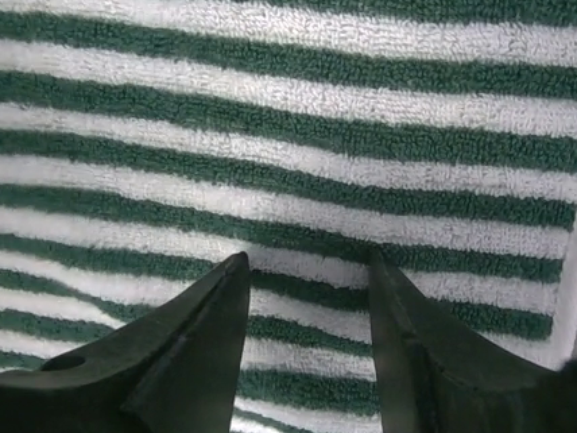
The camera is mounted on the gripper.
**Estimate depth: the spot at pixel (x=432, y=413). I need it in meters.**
0.062 meters

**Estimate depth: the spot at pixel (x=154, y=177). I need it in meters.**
0.150 meters

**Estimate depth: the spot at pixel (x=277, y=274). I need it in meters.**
0.153 meters

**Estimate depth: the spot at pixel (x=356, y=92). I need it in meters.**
0.129 meters

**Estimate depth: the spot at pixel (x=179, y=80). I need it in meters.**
0.138 meters

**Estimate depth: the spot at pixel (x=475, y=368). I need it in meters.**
0.072 meters

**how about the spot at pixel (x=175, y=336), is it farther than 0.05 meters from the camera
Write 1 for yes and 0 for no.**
1

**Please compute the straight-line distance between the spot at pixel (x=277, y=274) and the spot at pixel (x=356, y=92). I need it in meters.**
0.056 meters

